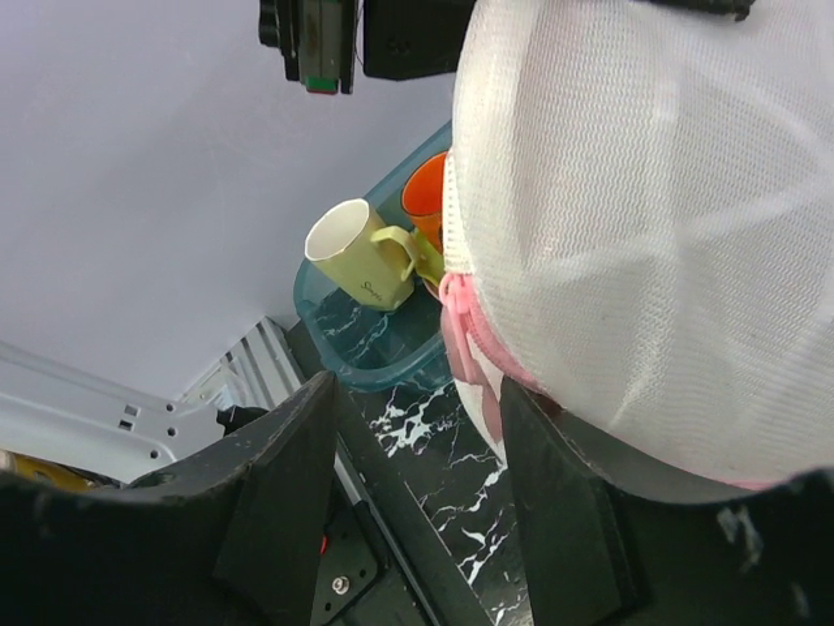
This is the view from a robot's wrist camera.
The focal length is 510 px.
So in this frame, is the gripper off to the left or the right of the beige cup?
right
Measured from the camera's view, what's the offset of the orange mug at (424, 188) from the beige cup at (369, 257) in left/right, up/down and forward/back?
right 5.4 cm, up 6.8 cm, back 0.4 cm
